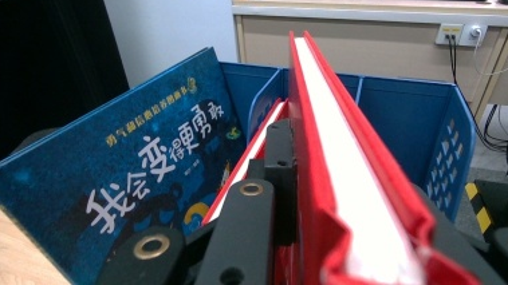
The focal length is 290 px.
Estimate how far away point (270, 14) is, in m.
1.36
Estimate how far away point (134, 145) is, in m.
0.22
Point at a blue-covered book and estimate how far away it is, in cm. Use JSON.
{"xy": [123, 174], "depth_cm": 21.3}
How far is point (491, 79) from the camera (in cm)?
126.8
